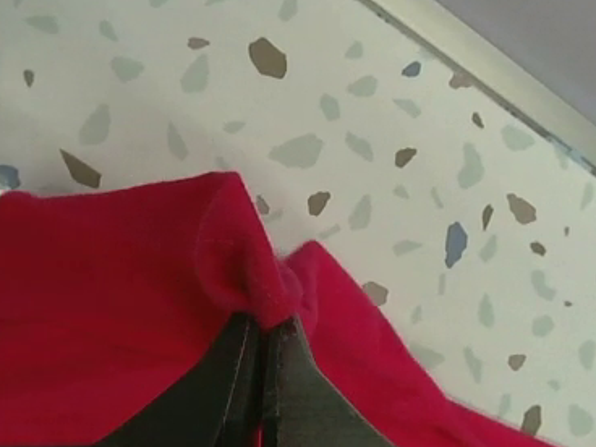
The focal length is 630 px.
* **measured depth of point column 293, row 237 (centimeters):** 27.1
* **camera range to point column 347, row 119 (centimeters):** 28.1
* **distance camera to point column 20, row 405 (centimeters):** 22.0
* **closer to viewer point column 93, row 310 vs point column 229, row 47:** point column 93, row 310
